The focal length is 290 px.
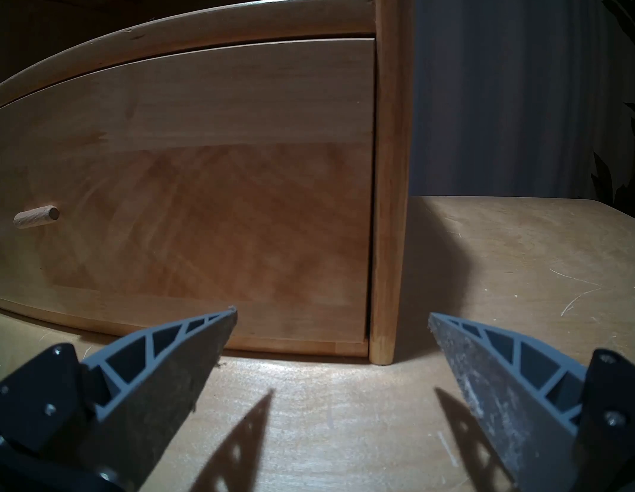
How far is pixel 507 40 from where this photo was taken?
2.411ft

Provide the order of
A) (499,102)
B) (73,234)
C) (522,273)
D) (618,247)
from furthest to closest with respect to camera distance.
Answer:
(499,102) → (618,247) → (522,273) → (73,234)

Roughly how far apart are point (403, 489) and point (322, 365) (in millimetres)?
73

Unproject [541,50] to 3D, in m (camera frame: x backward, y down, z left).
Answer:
(-0.730, -0.622, -0.713)

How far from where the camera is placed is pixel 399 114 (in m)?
0.10

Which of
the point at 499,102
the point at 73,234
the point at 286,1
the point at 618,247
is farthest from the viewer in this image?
the point at 499,102

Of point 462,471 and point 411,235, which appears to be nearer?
point 462,471

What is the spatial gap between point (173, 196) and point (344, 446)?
0.13 metres

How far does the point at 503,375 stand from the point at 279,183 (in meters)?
0.10

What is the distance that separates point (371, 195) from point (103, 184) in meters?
0.13

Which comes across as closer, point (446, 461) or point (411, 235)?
point (446, 461)

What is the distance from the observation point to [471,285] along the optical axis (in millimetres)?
220

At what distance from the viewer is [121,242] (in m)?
0.14

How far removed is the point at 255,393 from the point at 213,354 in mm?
61

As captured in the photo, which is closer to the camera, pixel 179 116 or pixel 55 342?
pixel 179 116

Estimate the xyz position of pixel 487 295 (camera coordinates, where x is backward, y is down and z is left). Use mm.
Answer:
(-206, 38, -128)

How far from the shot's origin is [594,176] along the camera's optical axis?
0.80 metres

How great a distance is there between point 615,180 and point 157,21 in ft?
4.61

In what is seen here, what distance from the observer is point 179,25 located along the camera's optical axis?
0.10 metres

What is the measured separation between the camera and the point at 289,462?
0.11 meters

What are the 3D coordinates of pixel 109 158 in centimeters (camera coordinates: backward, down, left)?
(-12.3, -4.0, 9.6)

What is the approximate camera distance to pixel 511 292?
207 millimetres

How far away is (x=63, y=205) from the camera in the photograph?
0.14 m
